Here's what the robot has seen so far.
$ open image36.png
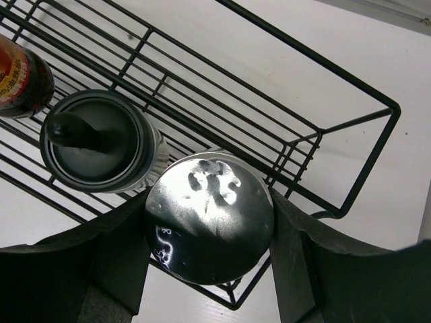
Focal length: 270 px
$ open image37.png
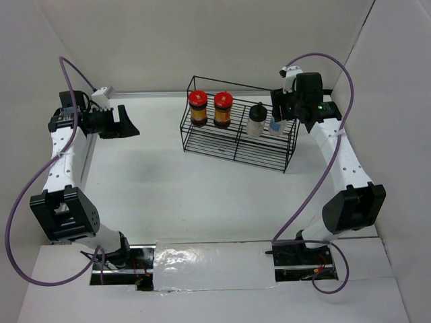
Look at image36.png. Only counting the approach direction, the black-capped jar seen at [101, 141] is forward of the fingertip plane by 2.3 cm.
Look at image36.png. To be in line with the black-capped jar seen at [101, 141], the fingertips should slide 6.2 cm left.
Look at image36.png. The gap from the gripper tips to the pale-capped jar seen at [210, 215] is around 3.5 cm.
